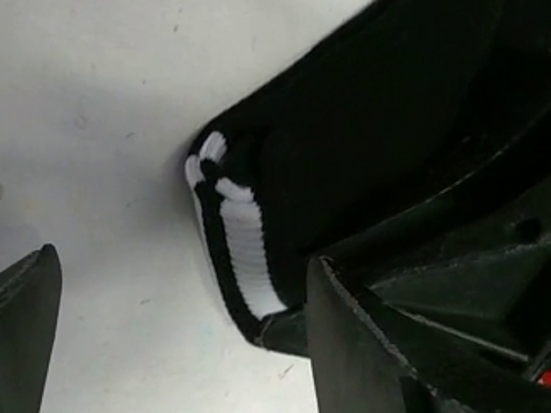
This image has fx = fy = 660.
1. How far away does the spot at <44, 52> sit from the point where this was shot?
~13.5 centimeters
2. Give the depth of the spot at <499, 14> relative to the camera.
~22.6 centimeters
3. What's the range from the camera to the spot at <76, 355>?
~18.2 centimeters
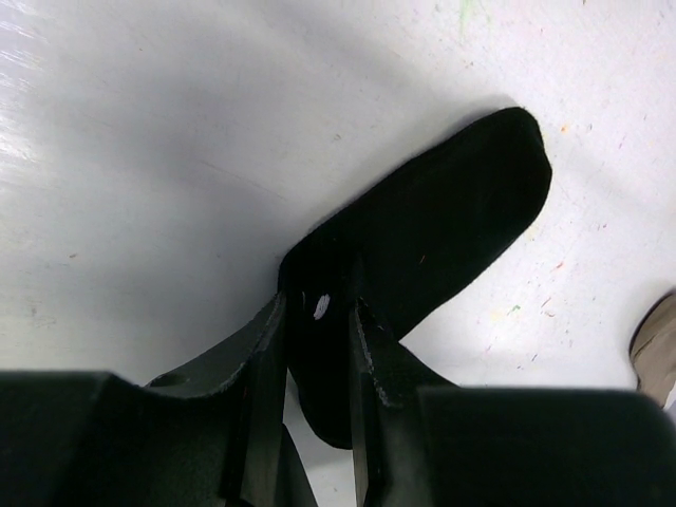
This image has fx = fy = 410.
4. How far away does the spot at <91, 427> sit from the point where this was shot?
~3.6 centimeters
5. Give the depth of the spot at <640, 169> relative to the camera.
~25.3 centimeters
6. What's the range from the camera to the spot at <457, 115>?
~16.5 centimeters
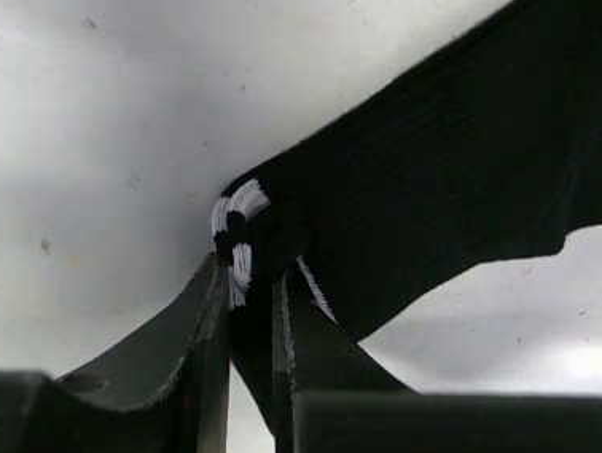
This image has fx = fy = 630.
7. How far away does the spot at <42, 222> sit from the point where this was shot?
~13.3 centimeters
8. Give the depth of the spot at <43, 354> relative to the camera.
~15.4 centimeters
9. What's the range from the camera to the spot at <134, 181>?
~13.6 centimeters
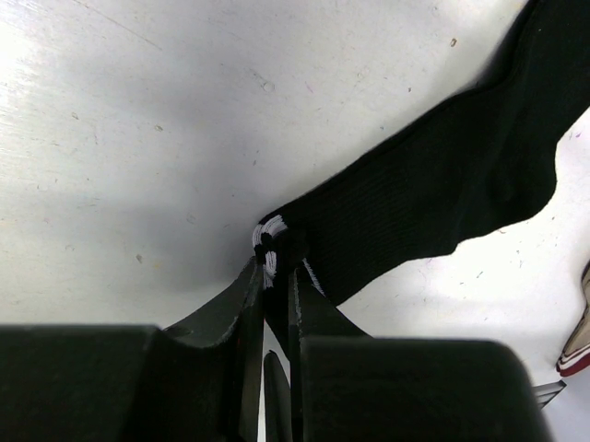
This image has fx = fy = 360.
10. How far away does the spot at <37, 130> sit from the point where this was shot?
~9.8 centimeters
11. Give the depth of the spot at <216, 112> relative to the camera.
~11.5 centimeters
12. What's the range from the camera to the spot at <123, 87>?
~10.0 centimeters
